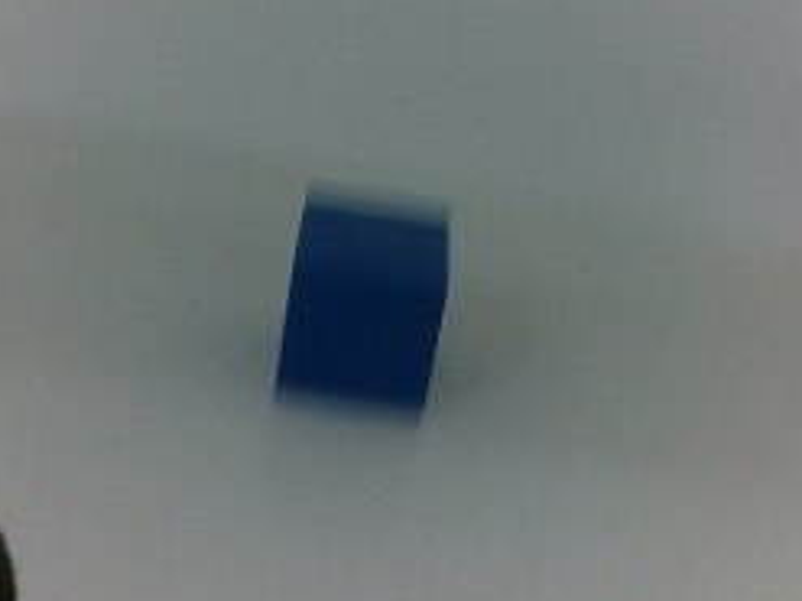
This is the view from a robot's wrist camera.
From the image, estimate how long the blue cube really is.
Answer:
Approx. 7.1 centimeters
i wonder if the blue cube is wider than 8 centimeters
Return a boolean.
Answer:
False
